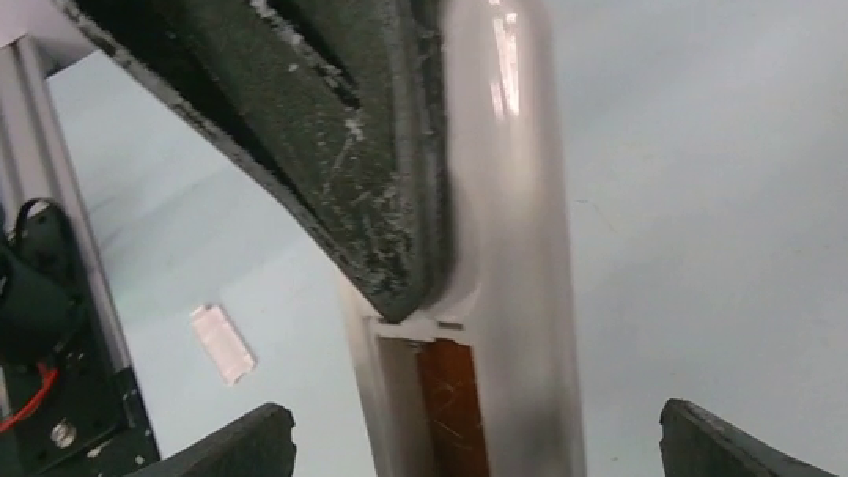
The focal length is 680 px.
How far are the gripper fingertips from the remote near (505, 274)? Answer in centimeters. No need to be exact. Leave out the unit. 5
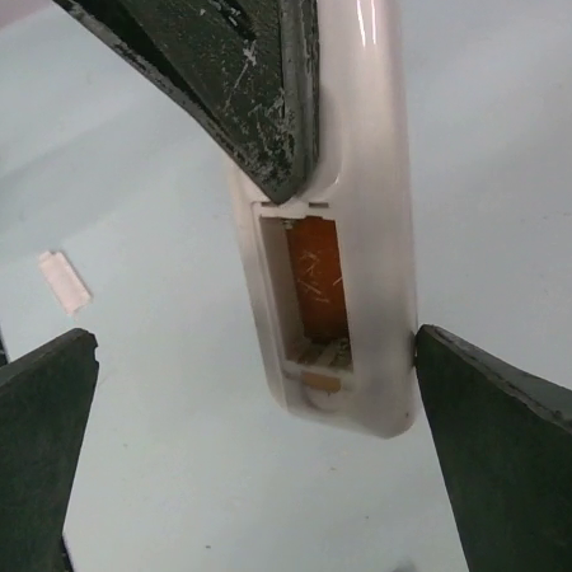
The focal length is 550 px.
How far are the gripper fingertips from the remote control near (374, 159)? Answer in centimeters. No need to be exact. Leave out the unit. 6
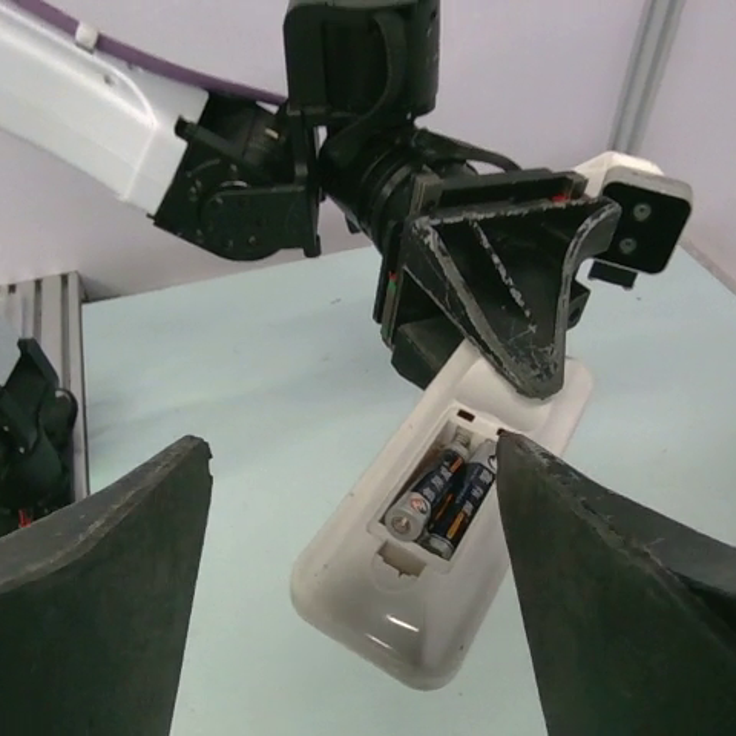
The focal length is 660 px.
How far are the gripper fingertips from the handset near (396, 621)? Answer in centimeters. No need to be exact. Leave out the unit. 5
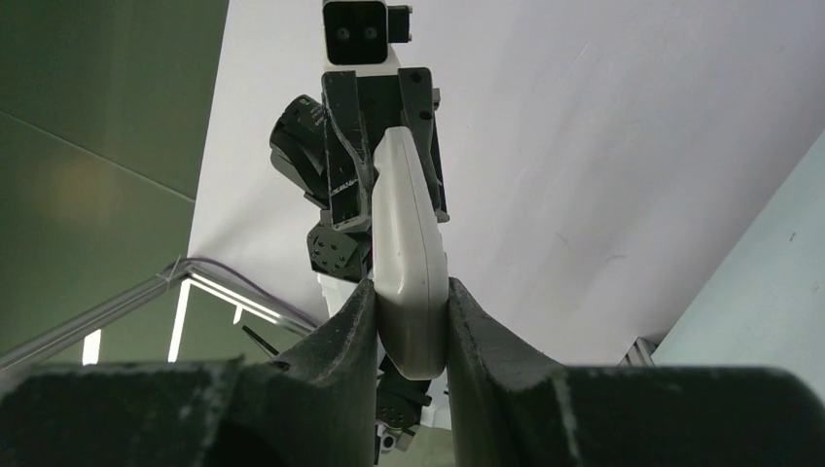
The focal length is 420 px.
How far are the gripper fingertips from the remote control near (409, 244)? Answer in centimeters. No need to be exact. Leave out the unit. 2
